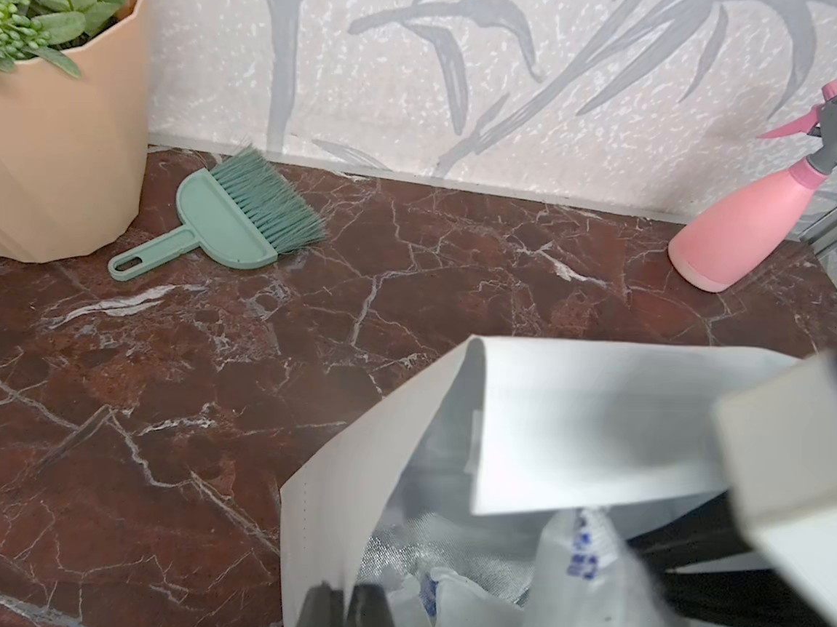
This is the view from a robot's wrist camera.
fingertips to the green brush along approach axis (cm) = 41.0
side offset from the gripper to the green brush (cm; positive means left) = +9.8
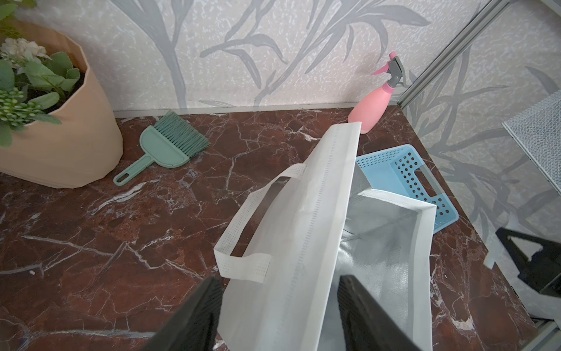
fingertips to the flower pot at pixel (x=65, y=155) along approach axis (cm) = 21.1
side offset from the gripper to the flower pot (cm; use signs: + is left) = +31.9
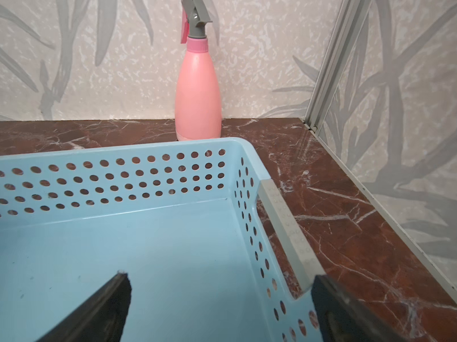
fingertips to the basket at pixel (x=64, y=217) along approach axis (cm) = 11.4
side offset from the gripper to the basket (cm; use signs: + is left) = +18.3
